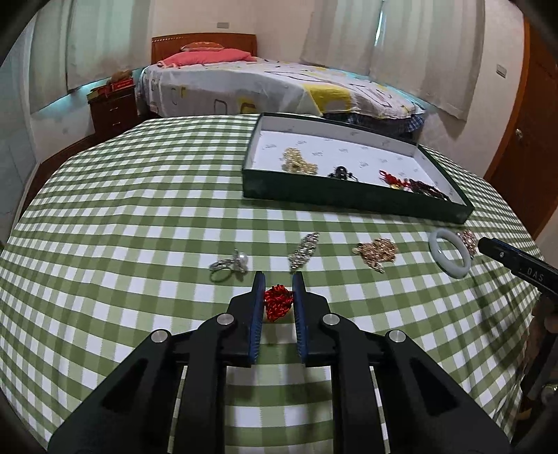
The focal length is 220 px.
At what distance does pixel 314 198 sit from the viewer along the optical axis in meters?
0.22

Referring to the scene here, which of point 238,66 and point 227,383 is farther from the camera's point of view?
point 238,66

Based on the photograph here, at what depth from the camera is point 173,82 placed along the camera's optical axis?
0.97m

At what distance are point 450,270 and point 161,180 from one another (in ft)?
1.15

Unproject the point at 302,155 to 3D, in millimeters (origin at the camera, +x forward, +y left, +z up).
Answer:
(303, -34, 101)

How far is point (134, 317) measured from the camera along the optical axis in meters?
0.12

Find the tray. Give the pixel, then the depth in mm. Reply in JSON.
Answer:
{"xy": [349, 196], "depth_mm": 215}

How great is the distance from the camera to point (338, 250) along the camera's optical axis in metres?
0.19

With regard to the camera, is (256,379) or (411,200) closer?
(256,379)

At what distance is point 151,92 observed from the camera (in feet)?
4.18

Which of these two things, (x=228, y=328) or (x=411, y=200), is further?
(x=411, y=200)

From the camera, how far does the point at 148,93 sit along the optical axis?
133.0 cm

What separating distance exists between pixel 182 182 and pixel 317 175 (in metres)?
0.17

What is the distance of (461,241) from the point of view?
200 mm

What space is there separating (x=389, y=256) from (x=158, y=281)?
7.87 inches

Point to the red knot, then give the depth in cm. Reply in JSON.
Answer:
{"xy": [277, 302], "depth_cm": 11.6}

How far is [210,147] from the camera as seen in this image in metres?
0.30

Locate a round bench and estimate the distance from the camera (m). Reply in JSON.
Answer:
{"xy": [122, 217], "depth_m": 0.183}

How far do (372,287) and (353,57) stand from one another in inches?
78.72

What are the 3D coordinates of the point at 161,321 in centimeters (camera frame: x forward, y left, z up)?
(12.2, 8.2, -6.6)
